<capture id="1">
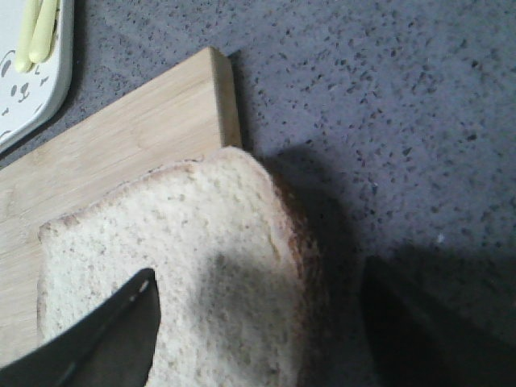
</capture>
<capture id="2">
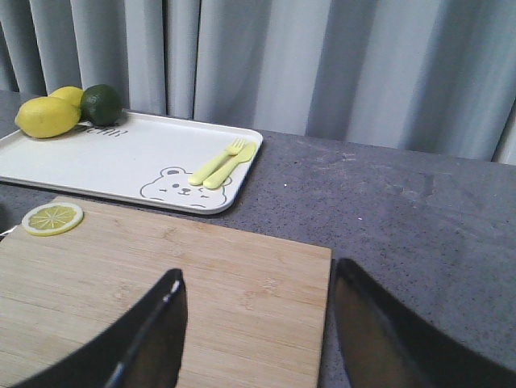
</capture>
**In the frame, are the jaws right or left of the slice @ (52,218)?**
right

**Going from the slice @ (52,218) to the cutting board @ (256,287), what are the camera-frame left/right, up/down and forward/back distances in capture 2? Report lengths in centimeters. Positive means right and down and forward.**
(21.9, 5.7, -6.6)

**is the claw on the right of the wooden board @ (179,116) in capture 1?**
Yes

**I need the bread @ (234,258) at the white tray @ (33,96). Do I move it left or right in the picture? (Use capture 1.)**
left

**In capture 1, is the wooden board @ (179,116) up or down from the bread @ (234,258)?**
up

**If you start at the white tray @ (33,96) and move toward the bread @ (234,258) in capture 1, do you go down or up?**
down

